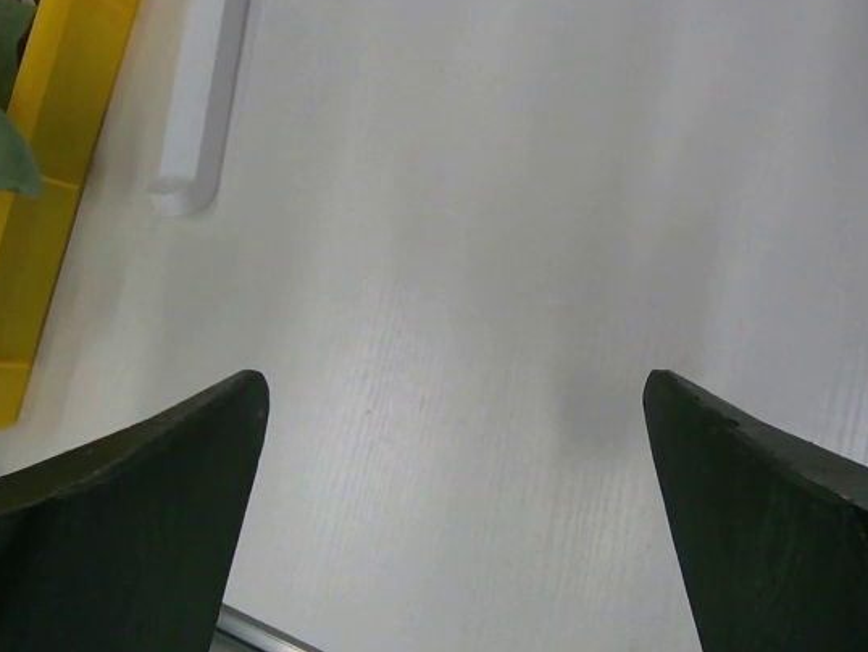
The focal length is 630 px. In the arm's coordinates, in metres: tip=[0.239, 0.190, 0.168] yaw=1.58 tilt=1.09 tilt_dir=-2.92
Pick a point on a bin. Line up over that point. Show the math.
Bin: pixel (52, 99)
Where the gripper would land: (586, 398)
Gap right in the image ≈ -0.320 m
Gap up in the image ≈ 0.185 m
Image right, in the arm's axes = (cos(yaw), sin(yaw)) = (cos(1.58), sin(1.58)) = (-0.009, 1.000)
Image up, in the arm's axes = (-sin(yaw), cos(yaw)) = (-1.000, -0.009)
Move = gap right * image right + gap up * image up = -0.320 * (-0.009, 1.000) + 0.185 * (-1.000, -0.009) = (-0.182, -0.322) m
Goal = tip + move = (0.239, 0.190) + (-0.182, -0.322) = (0.057, -0.132) m
Distance to move = sqrt((-0.182)^2 + (-0.322)^2) = 0.370 m
Lined up to begin with (within 0.02 m)? 0.370 >= 0.02, so no
